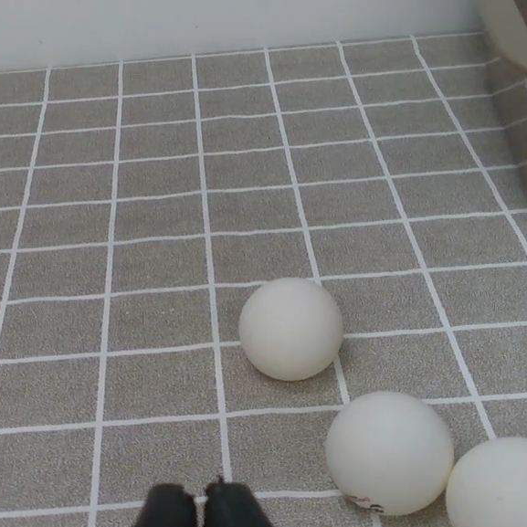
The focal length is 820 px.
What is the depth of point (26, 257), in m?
0.40
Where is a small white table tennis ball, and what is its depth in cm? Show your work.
Location: (390, 441)
Opposite edges: (330, 429), (448, 475)
Span in pixels = √((448 - 330)² + (475 - 429)²) = 127 px
Physical span ≈ 3.9 cm
Depth = focal length · physical span / span in pixels = 820 · 3.9 / 127 = 25.2 cm
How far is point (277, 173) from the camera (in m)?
0.44
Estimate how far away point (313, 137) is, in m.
0.46
